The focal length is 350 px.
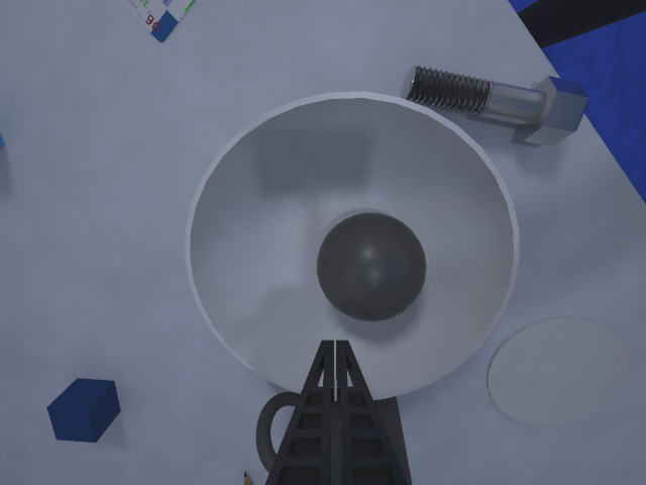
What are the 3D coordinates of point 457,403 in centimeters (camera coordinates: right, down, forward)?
(11.4, 13.6, 29.5)

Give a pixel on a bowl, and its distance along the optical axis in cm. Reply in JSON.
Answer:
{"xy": [325, 183], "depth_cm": 23.6}

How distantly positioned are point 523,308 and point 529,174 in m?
0.10

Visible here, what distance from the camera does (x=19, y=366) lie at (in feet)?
1.02

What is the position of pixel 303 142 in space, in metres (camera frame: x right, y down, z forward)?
(-0.012, -0.060, 0.210)

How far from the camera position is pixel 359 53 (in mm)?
213

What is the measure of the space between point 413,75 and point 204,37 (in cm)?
13.0

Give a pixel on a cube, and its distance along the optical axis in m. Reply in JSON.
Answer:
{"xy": [84, 410], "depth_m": 0.279}

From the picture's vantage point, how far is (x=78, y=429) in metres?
0.29

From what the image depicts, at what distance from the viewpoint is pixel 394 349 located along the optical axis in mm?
247

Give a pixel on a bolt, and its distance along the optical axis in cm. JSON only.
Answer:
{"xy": [505, 101], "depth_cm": 19.4}

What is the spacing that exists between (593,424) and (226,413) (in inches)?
12.38

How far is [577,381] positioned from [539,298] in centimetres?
8.1

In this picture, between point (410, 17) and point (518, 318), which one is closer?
point (410, 17)

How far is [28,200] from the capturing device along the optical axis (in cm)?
25.9

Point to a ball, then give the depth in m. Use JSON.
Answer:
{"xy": [371, 267], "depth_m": 0.184}

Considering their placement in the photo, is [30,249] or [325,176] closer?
[325,176]

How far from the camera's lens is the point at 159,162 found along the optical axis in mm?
243

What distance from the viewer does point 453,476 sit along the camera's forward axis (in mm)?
323

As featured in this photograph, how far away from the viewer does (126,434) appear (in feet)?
1.09

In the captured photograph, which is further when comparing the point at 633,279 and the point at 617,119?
the point at 617,119
